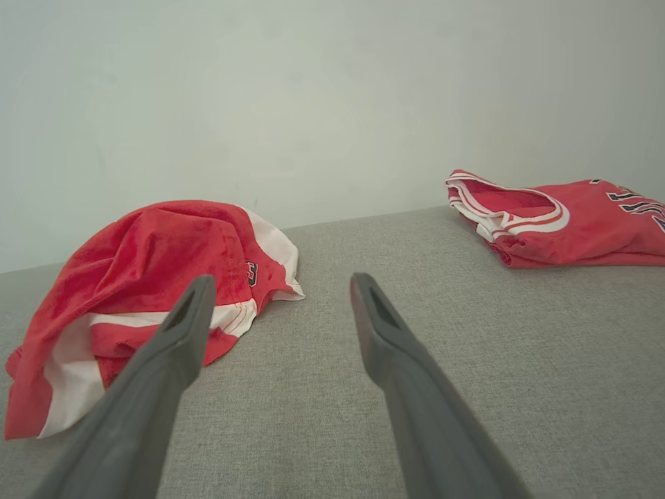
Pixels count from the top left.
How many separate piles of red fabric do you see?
There are two separate piles of red fabric.
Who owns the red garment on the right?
I can't tell from the photo.
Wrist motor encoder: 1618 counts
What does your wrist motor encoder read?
My wrist motor encoder reads 1618 counts.
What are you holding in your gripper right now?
I'm not holding anything; my gripper is open and empty.
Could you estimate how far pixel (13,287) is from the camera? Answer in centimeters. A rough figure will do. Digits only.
41
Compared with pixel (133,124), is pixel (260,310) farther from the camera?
no
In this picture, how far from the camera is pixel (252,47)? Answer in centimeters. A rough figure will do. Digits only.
54
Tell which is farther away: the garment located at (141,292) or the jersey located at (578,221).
jersey
